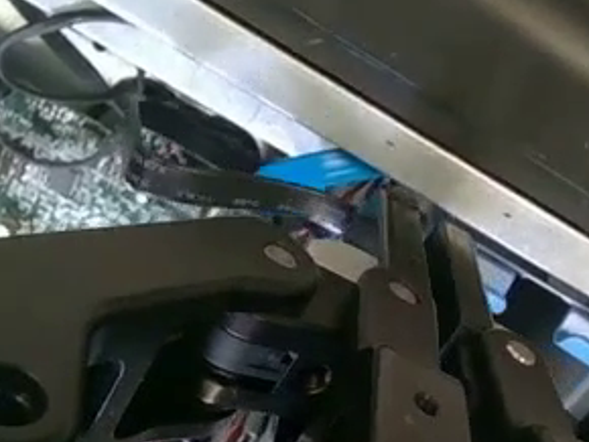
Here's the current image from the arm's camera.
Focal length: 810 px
the point at column 417, row 126 distance to camera ... 6 inches
more remote of the point at column 429, row 201 and the point at column 226, row 262 ... The point at column 429, row 201
the point at column 59, row 268 depth (from camera) ... 4 inches
the point at column 498, row 181 depth value ... 6 inches
the point at column 193, row 134 distance from lens ... 13 inches
camera-to-point at column 84, row 116 distance ... 13 inches
the point at column 59, row 268 ↔ the point at column 84, row 116 distance ... 10 inches
